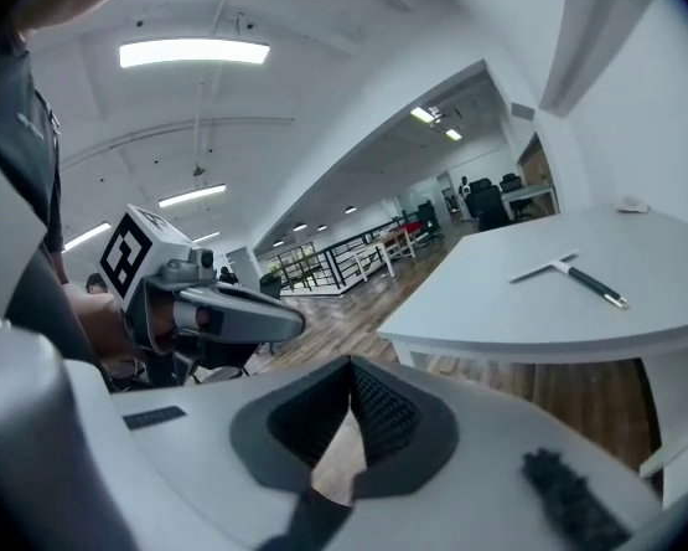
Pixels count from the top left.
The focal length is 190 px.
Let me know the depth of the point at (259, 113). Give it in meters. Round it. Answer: About 2.27 meters.
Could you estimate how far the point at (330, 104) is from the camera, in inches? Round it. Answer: Close to 84 inches.
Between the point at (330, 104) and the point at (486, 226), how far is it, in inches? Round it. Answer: They're about 114 inches apart.
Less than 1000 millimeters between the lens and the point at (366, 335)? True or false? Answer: False
